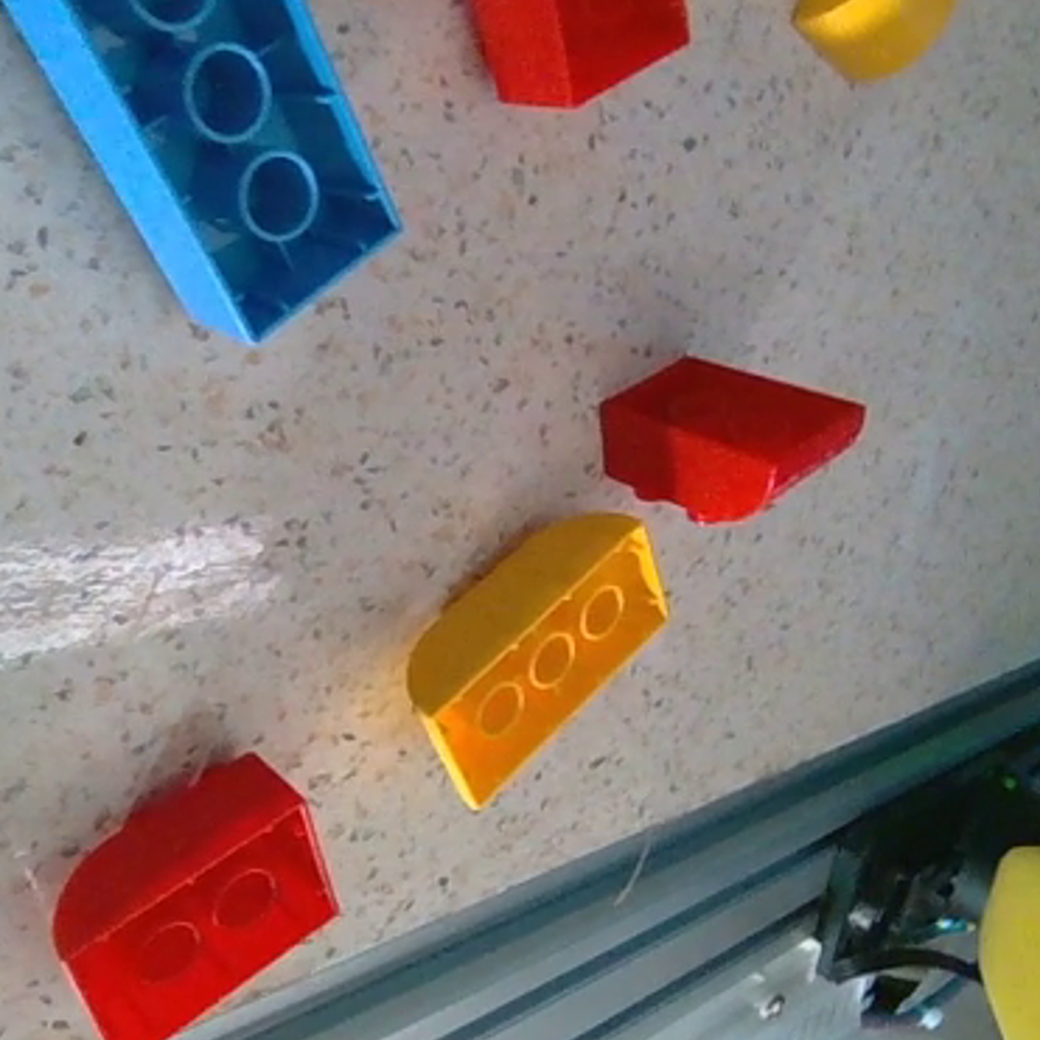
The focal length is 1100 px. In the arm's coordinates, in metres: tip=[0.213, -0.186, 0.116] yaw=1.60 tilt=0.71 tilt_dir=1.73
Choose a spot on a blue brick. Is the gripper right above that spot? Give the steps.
Blue brick: at (183, 79)
Going straight down, the gripper lands at: (3, 520)
Offset right in the picture ≈ 0.025 m
Offset up in the picture ≈ 0.064 m
Picture right, in the arm's axes = (cos(yaw), sin(yaw)) = (cos(1.60), sin(1.60)) = (-0.029, 1.000)
Picture up, in the arm's axes = (-sin(yaw), cos(yaw)) = (-1.000, -0.029)
Move = offset right · picture right + offset up · picture up = 0.025 · (-0.029, 1.000) + 0.064 · (-1.000, -0.029) = (-0.065, 0.023) m
Target = tip + move = (0.213, -0.186) + (-0.065, 0.023) = (0.148, -0.163) m
Distance to move = √((-0.065)² + 0.023²) = 0.069 m
Lined up (within 0.02 m)? 0.069 ≥ 0.02, so no
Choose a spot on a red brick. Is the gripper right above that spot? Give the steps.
Red brick: at (197, 904)
Going straight down, the gripper lands at: (3, 520)
Offset right in the picture ≈ 0.015 m
Offset up in the picture ≈ -0.070 m
Picture right, in the arm's axes = (cos(yaw), sin(yaw)) = (cos(1.60), sin(1.60)) = (-0.029, 1.000)
Picture up, in the arm's axes = (-sin(yaw), cos(yaw)) = (-1.000, -0.029)
Move = offset right · picture right + offset up · picture up = 0.015 · (-0.029, 1.000) + (-0.070) · (-1.000, -0.029) = (0.070, 0.017) m
Target = tip + move = (0.213, -0.186) + (0.070, 0.017) = (0.283, -0.169) m
Distance to move = √(0.070² + 0.017²) = 0.072 m
Lined up (within 0.02 m)? 0.072 ≥ 0.02, so no
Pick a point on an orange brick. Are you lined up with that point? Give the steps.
Orange brick: at (539, 657)
Going straight down, the gripper lands at: (3, 520)
Offset right in the picture ≈ 0.098 m
Offset up in the picture ≈ -0.052 m
Picture right, in the arm's axes = (cos(yaw), sin(yaw)) = (cos(1.60), sin(1.60)) = (-0.029, 1.000)
Picture up, in the arm's axes = (-sin(yaw), cos(yaw)) = (-1.000, -0.029)
Move = offset right · picture right + offset up · picture up = 0.098 · (-0.029, 1.000) + (-0.052) · (-1.000, -0.029) = (0.049, 0.100) m
Target = tip + move = (0.213, -0.186) + (0.049, 0.100) = (0.262, -0.086) m
Distance to move = √(0.049² + 0.100²) = 0.111 m
Lined up (within 0.02 m)? 0.111 ≥ 0.02, so no
